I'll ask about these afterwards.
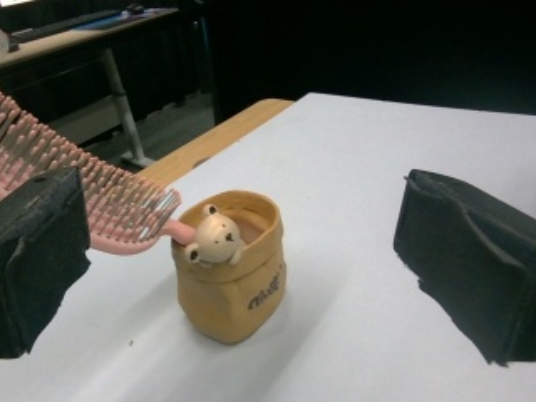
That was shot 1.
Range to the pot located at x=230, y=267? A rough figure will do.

Roughly 9 in.

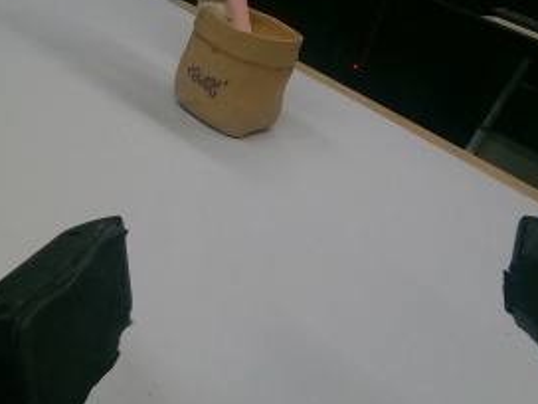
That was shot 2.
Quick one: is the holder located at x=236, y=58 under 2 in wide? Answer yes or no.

No.

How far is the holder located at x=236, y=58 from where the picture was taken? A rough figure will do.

It's 11 in away.

